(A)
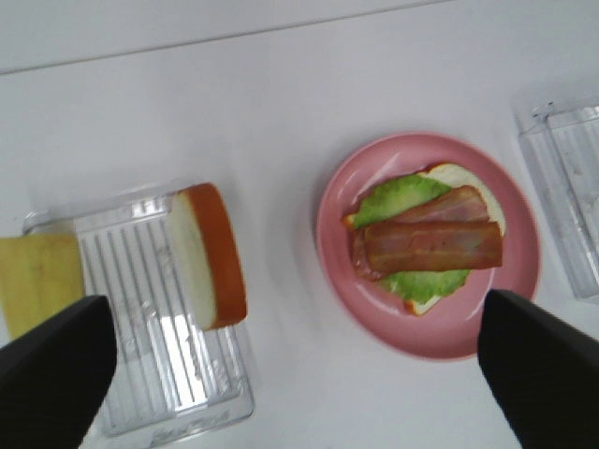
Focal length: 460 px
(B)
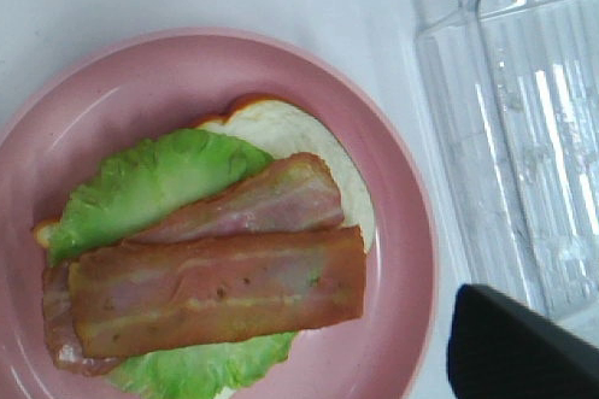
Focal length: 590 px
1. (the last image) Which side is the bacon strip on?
left
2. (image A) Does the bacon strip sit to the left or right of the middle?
right
